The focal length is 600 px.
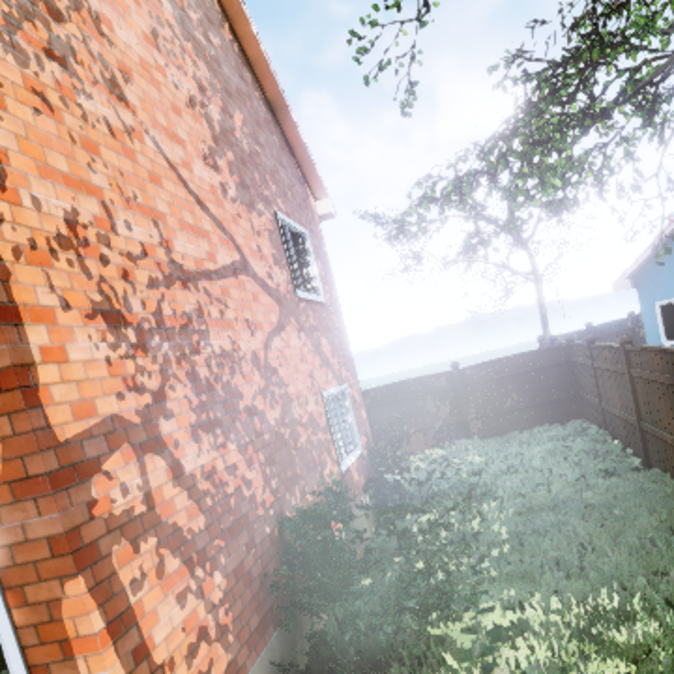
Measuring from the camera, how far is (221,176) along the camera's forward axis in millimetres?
8076

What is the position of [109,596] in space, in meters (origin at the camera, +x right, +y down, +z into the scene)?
(-1.41, 1.65, 3.76)

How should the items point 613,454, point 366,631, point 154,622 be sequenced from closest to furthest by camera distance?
point 154,622
point 366,631
point 613,454

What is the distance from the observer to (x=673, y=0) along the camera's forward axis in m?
12.8

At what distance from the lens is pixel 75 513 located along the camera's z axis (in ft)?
12.2

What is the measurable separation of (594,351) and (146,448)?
1160cm

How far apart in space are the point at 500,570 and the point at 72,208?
247 inches

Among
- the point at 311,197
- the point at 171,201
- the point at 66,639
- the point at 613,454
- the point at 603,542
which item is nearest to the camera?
the point at 66,639

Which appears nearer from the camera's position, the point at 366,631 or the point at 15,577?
the point at 15,577

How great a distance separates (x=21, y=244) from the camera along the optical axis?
4.05 meters

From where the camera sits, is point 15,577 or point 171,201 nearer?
point 15,577

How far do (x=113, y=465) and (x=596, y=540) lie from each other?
611 centimetres

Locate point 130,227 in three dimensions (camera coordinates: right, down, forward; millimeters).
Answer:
(-1686, -855, 5427)

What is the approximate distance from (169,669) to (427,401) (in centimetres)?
1419

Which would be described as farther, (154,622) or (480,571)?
(480,571)

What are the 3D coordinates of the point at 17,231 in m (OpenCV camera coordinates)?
(-1.92, -0.60, 4.06)

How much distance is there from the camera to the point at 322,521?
243 inches

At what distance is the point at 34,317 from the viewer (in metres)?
3.95

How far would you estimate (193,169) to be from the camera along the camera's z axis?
7.22m

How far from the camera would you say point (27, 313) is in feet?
12.8

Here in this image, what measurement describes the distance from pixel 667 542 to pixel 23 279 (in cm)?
726

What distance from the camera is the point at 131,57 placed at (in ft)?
21.2

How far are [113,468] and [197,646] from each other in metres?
1.56
